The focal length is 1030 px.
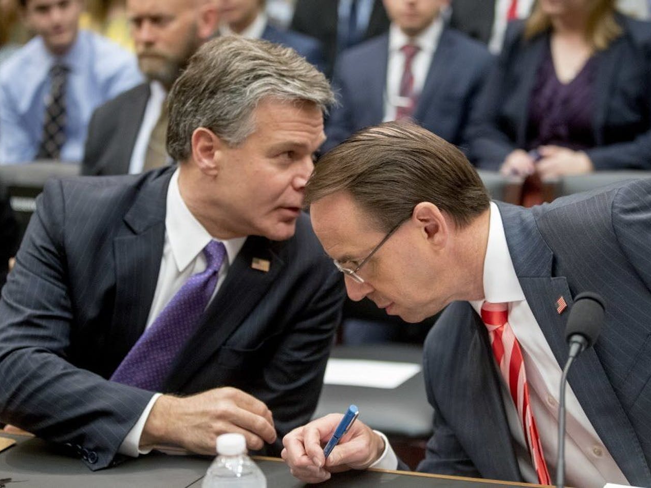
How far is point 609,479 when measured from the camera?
1.99 meters

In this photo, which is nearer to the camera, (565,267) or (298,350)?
(565,267)

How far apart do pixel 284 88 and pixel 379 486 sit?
965mm

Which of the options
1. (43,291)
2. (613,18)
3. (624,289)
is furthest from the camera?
(613,18)

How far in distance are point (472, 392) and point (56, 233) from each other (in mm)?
995

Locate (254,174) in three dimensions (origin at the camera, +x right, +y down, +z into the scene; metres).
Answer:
(-0.16, -0.16, 2.38)

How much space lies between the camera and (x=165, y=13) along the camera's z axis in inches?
165

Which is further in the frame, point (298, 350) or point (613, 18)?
point (613, 18)

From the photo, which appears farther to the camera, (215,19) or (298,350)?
(215,19)

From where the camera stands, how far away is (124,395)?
2087mm

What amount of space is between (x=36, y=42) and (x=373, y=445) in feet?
12.8

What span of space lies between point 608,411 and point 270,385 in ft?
2.64

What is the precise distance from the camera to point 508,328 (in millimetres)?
2021

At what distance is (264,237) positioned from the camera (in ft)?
8.09

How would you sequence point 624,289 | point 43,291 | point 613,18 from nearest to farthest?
point 624,289
point 43,291
point 613,18

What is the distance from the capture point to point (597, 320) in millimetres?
1501

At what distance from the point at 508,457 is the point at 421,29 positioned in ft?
9.07

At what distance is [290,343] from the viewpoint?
7.90 feet

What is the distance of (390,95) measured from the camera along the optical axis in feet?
14.7

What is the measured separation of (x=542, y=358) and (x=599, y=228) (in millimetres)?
291

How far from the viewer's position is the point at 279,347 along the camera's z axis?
242cm

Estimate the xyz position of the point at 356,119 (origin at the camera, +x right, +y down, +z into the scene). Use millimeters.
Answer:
(133, -538, 4467)

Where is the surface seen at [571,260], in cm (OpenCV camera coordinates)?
(46, 3, 195)
